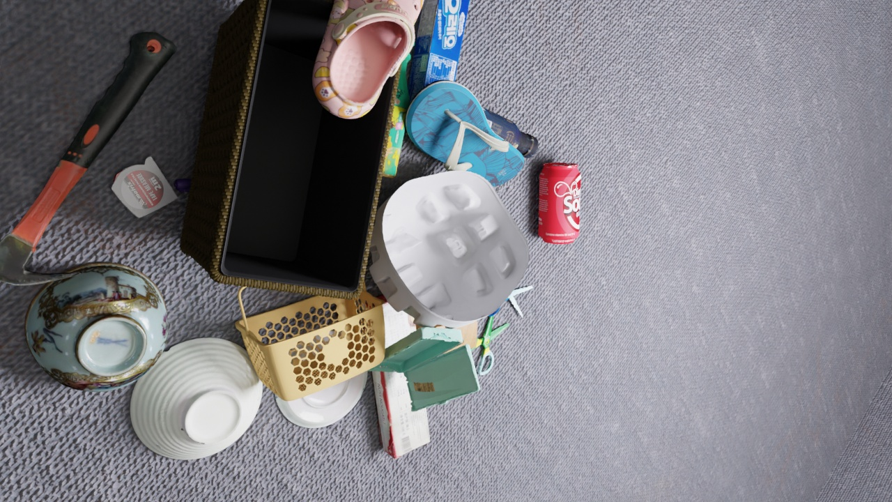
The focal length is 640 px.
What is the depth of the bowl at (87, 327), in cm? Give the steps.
Edge pixels: (25, 326), (167, 326)
True size ≈ 17.0 cm
Apparent size = 167 - 25 = 142 px
Distance from the camera = focal length * true size / apparent size = 640 * 17.0 / 142 = 76.6 cm
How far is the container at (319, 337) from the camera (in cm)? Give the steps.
Edge pixels: (235, 326), (384, 326)
True size ≈ 20.8 cm
Apparent size = 384 - 235 = 149 px
Distance from the camera = focal length * true size / apparent size = 640 * 20.8 / 149 = 89.3 cm
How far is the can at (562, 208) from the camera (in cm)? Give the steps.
Edge pixels: (561, 162), (557, 243)
True size ≈ 14.9 cm
Apparent size = sqrt((561 - 557)^2 + (243 - 162)^2) = 81 px
Distance from the camera = focal length * true size / apparent size = 640 * 14.9 / 81 = 117.7 cm
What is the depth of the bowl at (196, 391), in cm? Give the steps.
Edge pixels: (131, 398), (261, 398)
True size ≈ 17.6 cm
Apparent size = 261 - 131 = 130 px
Distance from the camera = focal length * true size / apparent size = 640 * 17.6 / 130 = 86.6 cm
